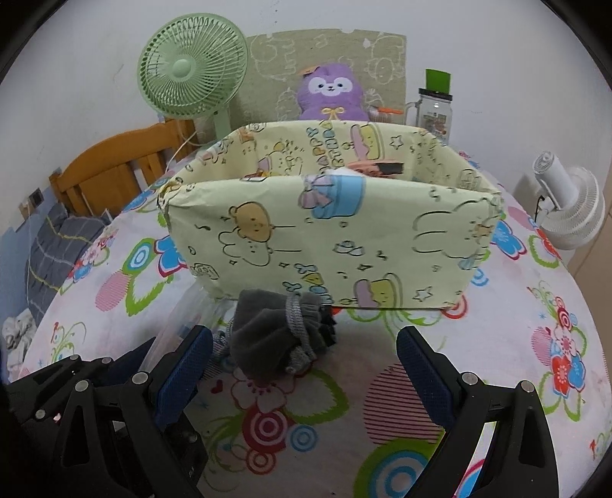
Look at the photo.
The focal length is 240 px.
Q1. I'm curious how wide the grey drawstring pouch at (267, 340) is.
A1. 61 millimetres

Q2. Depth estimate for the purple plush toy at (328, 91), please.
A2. 375 millimetres

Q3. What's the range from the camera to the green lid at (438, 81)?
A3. 291 millimetres

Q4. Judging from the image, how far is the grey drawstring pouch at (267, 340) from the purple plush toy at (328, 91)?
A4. 461 millimetres

